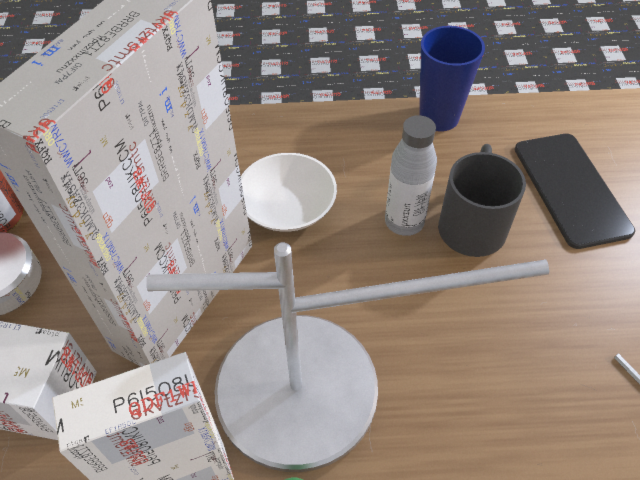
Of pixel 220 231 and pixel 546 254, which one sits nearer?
pixel 220 231

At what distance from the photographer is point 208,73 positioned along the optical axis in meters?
0.47

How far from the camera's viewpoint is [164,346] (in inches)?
22.96

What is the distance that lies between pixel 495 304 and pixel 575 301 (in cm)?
8.0

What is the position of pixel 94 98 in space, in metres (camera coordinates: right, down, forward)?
(-0.133, -0.084, 0.374)

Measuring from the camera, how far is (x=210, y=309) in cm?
63.3

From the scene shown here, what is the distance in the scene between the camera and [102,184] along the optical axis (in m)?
0.41

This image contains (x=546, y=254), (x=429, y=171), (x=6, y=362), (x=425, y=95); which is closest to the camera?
(x=6, y=362)

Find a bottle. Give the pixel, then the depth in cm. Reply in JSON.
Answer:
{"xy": [411, 177], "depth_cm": 60.9}

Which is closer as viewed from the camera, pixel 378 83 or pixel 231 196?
pixel 231 196

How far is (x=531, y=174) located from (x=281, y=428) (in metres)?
0.41

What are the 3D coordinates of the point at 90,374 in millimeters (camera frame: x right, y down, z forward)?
(-211, 123, 581)

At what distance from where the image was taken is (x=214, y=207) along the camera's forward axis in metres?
0.56

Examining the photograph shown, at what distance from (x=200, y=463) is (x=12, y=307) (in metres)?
0.29

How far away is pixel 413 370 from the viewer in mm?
592

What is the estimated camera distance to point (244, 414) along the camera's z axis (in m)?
0.56

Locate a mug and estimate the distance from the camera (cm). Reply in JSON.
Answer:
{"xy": [485, 188], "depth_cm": 68.3}

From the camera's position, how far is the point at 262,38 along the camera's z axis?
2107 mm

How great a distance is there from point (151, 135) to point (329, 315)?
10.65 inches
